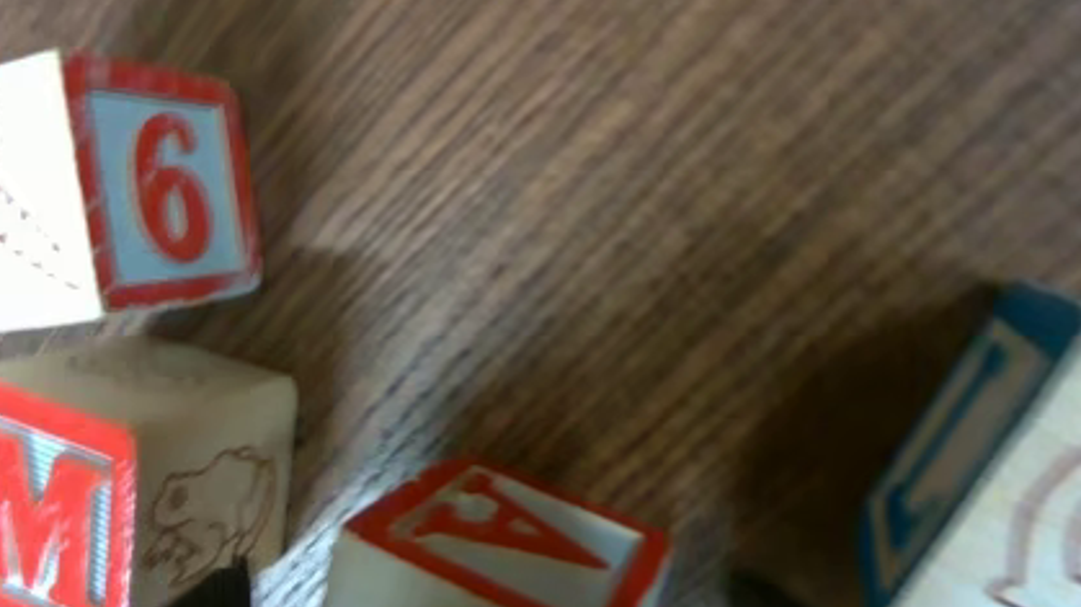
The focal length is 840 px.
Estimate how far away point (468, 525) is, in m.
0.095
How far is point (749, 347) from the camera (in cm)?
9.8
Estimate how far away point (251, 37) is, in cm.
12.1
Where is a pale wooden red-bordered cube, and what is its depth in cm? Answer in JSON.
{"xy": [70, 174], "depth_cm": 9.7}
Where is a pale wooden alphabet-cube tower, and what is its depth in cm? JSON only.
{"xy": [117, 435], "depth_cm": 9.8}
